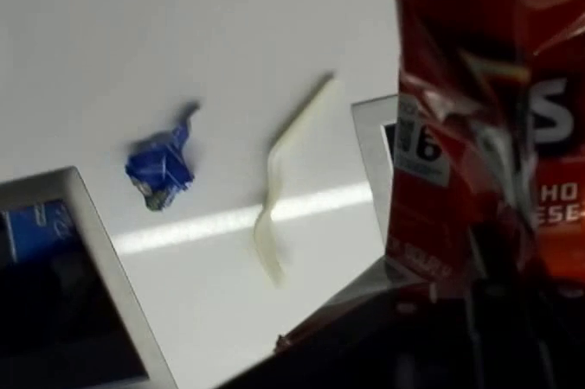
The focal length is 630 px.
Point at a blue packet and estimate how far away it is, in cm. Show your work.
Location: (159, 172)
Edge pixels: (152, 138), (185, 190)
Span in the image = √((185 - 152)² + (190 - 138)²) = 62 px
True span ≈ 3.8 cm
Distance from the camera = focal length · true span / span in the image = 630 · 3.8 / 62 = 38.6 cm
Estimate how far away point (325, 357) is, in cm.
10.5
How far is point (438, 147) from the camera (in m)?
0.155
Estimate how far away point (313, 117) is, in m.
0.402
